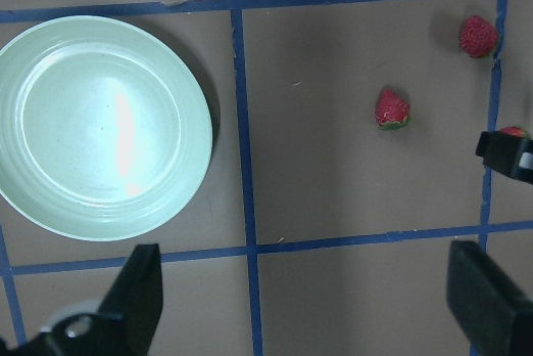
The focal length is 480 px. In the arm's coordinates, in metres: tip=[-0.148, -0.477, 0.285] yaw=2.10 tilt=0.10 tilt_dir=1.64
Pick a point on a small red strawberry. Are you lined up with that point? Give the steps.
Small red strawberry: at (478, 38)
Going straight down, the gripper lands at: (259, 100)
Error right in the image ≈ 0.189 m
Error up in the image ≈ 0.054 m
Image right, in the arm's axes = (cos(yaw), sin(yaw)) = (cos(2.10), sin(2.10)) = (-0.505, 0.863)
Image up, in the arm's axes = (-sin(yaw), cos(yaw)) = (-0.863, -0.505)
Move = error right * image right + error up * image up = 0.189 * (-0.505, 0.863) + 0.054 * (-0.863, -0.505) = (-0.142, 0.136) m
Goal = tip + move = (-0.148, -0.477) + (-0.142, 0.136) = (-0.290, -0.341) m
Length of the move = sqrt((-0.142)^2 + 0.136^2) = 0.197 m
Lined up (within 0.02 m)? 0.197 >= 0.02, so no
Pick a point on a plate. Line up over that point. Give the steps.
Plate: at (92, 123)
Going straight down, the gripper lands at: (259, 100)
Error right in the image ≈ -0.150 m
Error up in the image ≈ -0.014 m
Image right, in the arm's axes = (cos(yaw), sin(yaw)) = (cos(2.10), sin(2.10)) = (-0.505, 0.863)
Image up, in the arm's axes = (-sin(yaw), cos(yaw)) = (-0.863, -0.505)
Move = error right * image right + error up * image up = -0.150 * (-0.505, 0.863) + (-0.014) * (-0.863, -0.505) = (0.088, -0.122) m
Goal = tip + move = (-0.148, -0.477) + (0.088, -0.122) = (-0.060, -0.599) m
Length of the move = sqrt(0.088^2 + (-0.122)^2) = 0.150 m
Lined up already (within 0.02 m)? 0.150 >= 0.02, so no
